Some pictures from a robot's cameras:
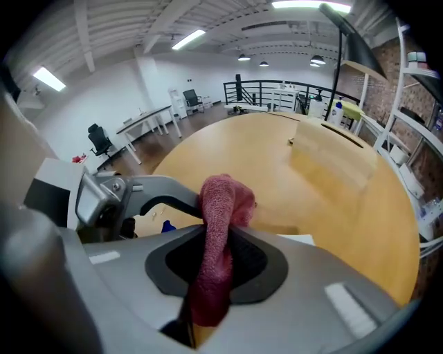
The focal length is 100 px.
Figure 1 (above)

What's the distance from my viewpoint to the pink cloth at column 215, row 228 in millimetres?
91 millimeters.
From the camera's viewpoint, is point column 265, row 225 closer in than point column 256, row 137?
Yes.
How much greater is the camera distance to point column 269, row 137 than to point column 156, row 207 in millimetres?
125 millimeters.
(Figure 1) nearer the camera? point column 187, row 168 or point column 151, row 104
Point column 187, row 168.
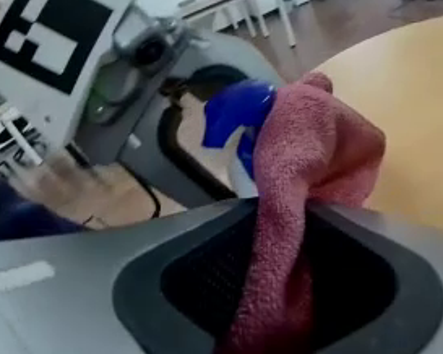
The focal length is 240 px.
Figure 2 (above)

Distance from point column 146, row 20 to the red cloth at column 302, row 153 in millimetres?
101 millimeters.
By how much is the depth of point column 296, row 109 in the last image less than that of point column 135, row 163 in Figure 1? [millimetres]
1865 millimeters.
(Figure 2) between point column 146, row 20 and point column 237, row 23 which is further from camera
Point column 237, row 23.
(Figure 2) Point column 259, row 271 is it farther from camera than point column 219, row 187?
No.
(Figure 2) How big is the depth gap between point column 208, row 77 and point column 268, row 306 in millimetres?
40 millimeters.
